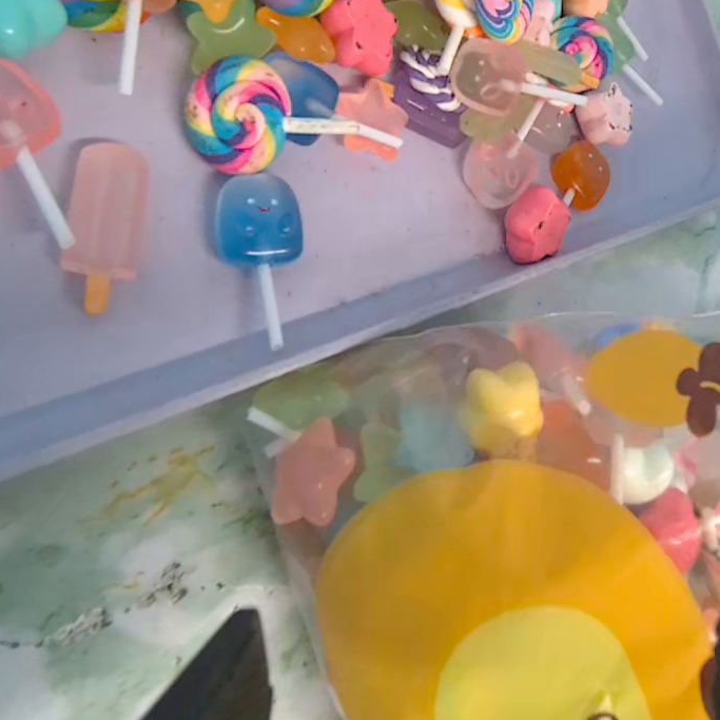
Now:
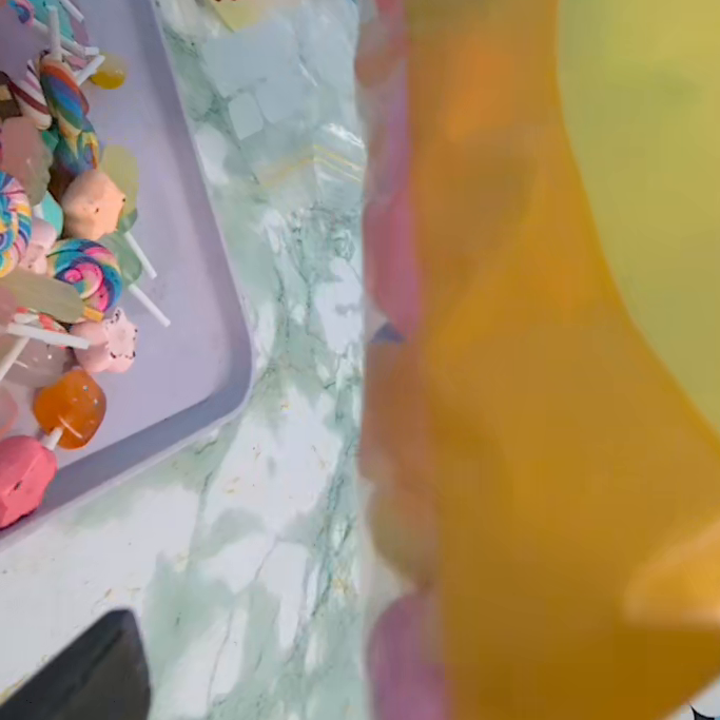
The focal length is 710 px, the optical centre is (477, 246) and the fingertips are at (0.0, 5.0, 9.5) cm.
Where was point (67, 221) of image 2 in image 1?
[565, 1]
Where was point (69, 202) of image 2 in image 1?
out of view
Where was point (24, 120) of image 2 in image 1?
out of view
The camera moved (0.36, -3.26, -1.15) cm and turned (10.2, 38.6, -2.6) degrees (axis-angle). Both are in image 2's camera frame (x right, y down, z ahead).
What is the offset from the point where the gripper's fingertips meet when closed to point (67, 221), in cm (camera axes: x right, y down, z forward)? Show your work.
Match in image 1: (565, 1)
Lens distortion: small, but non-square pixels can throw off triangulation
Depth by eye ~ 24.4 cm
Right of the camera = (x - centre x) * depth / focal length = (67 - 477) * 24.4 / 710 = -14.1 cm
Down from the camera = (y - centre y) * depth / focal length = (221 - 246) * 24.4 / 710 = -0.9 cm
Offset = (right, down, depth) - fingertips = (-14.1, -0.9, 24.4) - (0.0, 5.0, 9.5) = (-14.1, -5.9, 14.9) cm
Between the fingers? no
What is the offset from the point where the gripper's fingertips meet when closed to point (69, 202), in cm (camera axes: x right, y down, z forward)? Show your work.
Match in image 1: out of view, so can't triangulate
Depth by eye ~ 24.3 cm
Right of the camera ~ -14.1 cm
Down from the camera ~ -1.4 cm
Offset = (right, down, depth) - fingertips = (-14.1, -1.4, 24.3) - (0.0, 5.0, 9.5) = (-14.1, -6.4, 14.8) cm
Between the fingers? no
